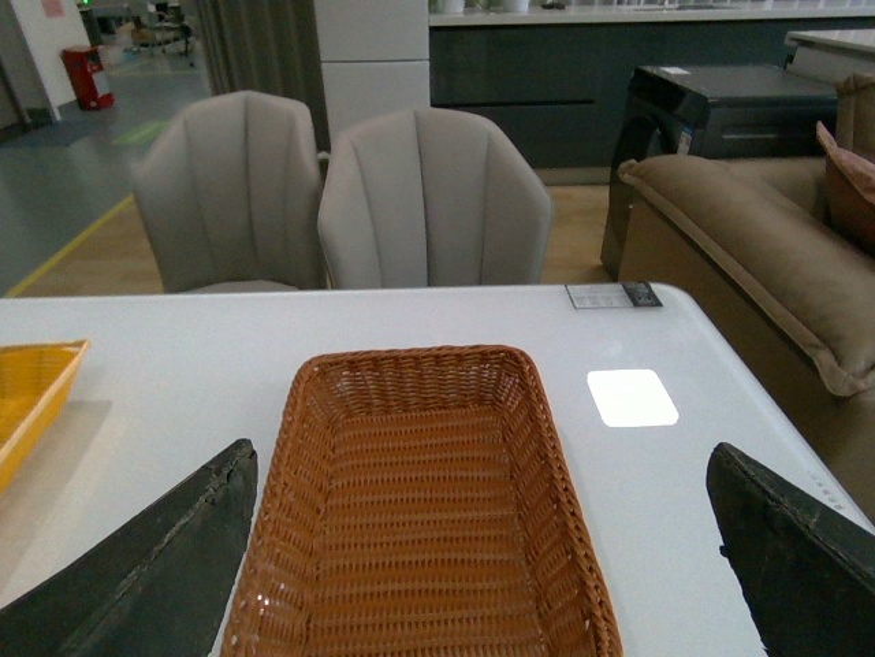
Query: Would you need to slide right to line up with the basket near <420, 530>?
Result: No
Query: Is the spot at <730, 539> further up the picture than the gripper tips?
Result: No
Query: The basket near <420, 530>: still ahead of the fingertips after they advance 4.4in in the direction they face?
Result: Yes
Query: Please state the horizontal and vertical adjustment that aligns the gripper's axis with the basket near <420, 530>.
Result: Left 0.9in, then down 12.0in
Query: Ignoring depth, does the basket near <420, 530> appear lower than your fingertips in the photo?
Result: Yes
